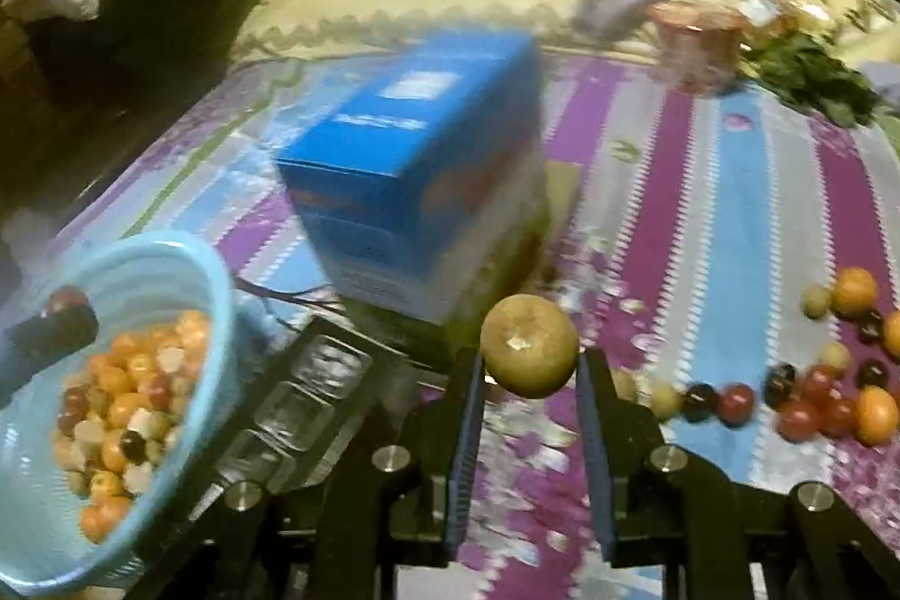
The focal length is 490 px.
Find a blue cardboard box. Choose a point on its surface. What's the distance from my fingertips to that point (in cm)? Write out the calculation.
Where the fingertips would meet: pixel (526, 384), depth ≈ 12.9 cm
Blue cardboard box: pixel (392, 180), depth ≈ 20.3 cm
Ahead = object depth − fingertip depth = 20.3 − 12.9 = 7.4 cm
Right of the fingertips ≈ -5.7 cm
Down from the fingertips ≈ -6.6 cm
Total distance = √(ahead² + right² + down²) = √(7.4² + (-5.7)² + (-6.6)²) = 11.4 cm
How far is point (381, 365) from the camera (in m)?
0.246
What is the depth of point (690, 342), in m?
0.340
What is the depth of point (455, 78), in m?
0.266
